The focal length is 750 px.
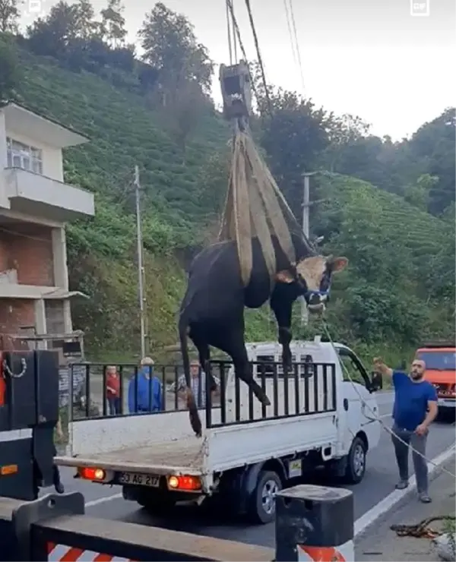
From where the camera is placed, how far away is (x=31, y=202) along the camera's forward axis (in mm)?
22719

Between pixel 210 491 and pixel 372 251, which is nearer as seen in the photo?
pixel 210 491

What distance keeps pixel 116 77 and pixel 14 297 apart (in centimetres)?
5095

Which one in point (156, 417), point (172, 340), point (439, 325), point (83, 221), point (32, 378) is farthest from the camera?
point (439, 325)

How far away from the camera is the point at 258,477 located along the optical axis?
25.5ft

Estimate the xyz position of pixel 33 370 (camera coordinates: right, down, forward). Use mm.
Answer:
(-1731, 796, 6719)

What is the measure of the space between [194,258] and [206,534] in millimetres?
4141

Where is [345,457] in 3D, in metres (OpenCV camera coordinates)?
(1.53, 2.30, 9.83)

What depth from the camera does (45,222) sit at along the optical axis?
25.0 metres

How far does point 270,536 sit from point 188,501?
106 cm

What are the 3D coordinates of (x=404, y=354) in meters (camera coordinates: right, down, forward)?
(7.61, 3.16, 32.47)

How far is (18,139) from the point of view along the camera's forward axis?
77.4ft

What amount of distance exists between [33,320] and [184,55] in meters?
30.7

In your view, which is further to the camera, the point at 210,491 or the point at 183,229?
the point at 183,229

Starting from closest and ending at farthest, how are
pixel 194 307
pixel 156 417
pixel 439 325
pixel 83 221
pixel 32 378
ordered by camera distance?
pixel 194 307
pixel 32 378
pixel 156 417
pixel 83 221
pixel 439 325

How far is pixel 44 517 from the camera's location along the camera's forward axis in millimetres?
3002

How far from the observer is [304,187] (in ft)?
40.1

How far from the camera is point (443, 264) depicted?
39375 mm

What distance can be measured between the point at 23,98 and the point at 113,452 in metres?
39.2

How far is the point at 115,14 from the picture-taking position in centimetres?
6575

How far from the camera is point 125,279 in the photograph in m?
30.4

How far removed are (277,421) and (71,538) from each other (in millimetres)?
5181
